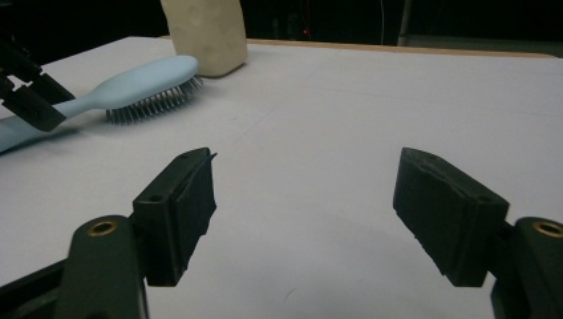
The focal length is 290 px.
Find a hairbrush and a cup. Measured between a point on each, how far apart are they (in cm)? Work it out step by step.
Hairbrush: at (137, 83), depth ≈ 28.9 cm
Cup: at (205, 31), depth ≈ 34.8 cm
Offset across the image ≈ 9.4 cm
Depth offset = 34.8 - 28.9 = 5.9 cm
Distance = √(offset across the image² + depth offset²) = √(9.4² + 5.9²) = 11.1 cm
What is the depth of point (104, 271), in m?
0.053
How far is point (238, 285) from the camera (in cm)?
14.6
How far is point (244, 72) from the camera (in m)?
0.397
